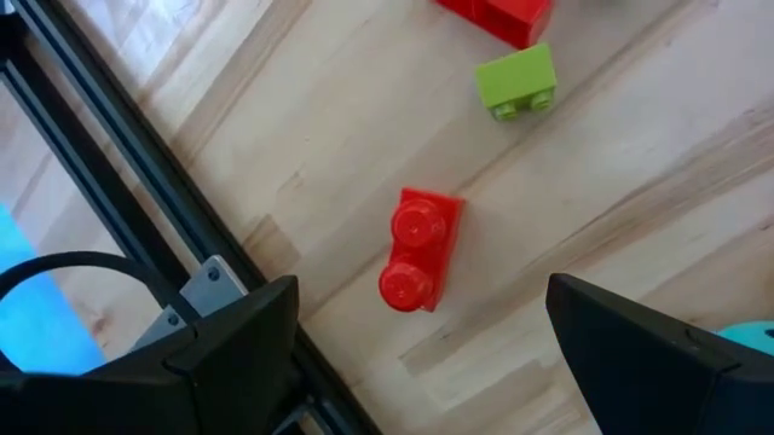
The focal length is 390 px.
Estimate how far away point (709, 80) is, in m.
0.174
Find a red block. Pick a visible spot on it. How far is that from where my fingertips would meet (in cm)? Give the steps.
Where the fingertips would meet: pixel (426, 289), depth ≈ 11.0 cm
Red block: pixel (421, 247), depth ≈ 19.5 cm
Forward = object depth - fingertip depth = 19.5 - 11.0 = 8.5 cm
Right of the fingertips ≈ 0.5 cm
Down from the fingertips ≈ -0.6 cm
Distance = √(forward² + right² + down²) = √(8.5² + 0.5² + (-0.6)²) = 8.5 cm
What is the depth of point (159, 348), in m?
0.066
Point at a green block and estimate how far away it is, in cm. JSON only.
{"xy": [518, 82], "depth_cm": 17.1}
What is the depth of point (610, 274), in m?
0.198
